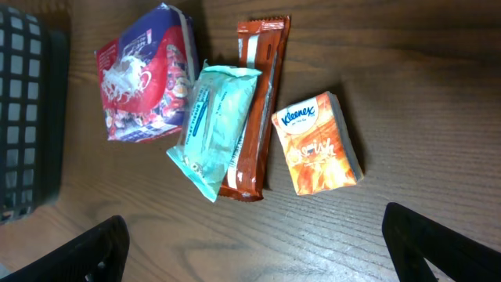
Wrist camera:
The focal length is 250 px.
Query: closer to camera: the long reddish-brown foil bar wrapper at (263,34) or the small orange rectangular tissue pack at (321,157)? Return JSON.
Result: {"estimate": "small orange rectangular tissue pack"}
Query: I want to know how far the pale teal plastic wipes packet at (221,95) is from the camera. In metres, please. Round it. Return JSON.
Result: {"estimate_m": 0.22}
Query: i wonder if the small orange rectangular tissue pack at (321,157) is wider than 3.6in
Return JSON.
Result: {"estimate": false}
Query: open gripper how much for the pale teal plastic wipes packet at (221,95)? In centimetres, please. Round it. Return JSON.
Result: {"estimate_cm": 5}
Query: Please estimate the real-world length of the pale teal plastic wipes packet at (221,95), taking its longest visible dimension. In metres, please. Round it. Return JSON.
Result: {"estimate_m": 0.12}
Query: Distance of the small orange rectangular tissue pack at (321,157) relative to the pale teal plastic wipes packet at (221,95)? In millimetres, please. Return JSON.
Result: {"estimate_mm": 99}
